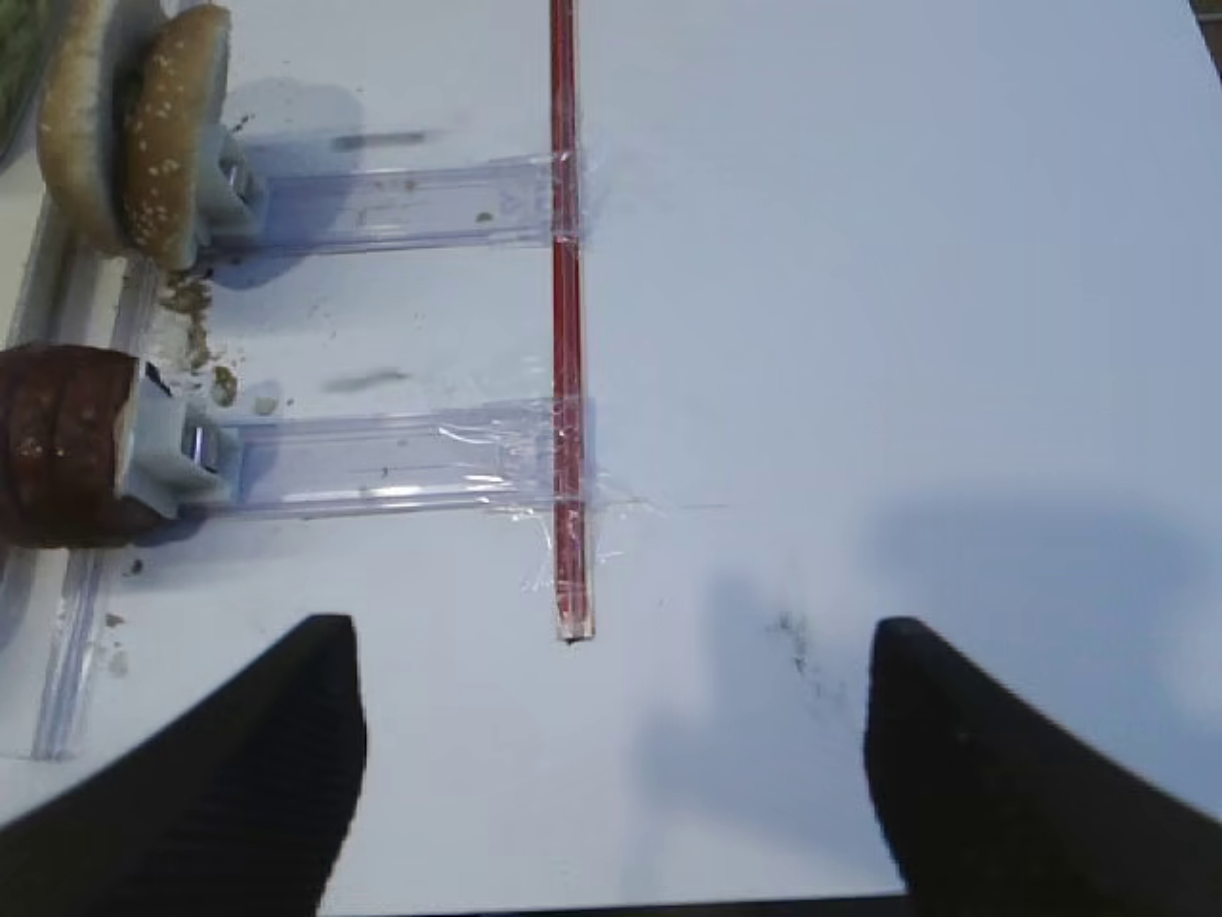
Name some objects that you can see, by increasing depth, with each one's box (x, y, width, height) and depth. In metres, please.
- sesame seed bun: [36, 0, 130, 254], 0.285 m
- white plastic clip: [116, 361, 125, 159], 0.286 m
- sesame seed bun: [124, 6, 107, 265], 0.291 m
- red plastic strip: [550, 0, 44, 642], 0.308 m
- clear plastic rail: [181, 399, 373, 119], 0.329 m
- white plastic clip: [195, 124, 72, 122], 0.346 m
- clear plastic rail: [206, 157, 357, 99], 0.371 m

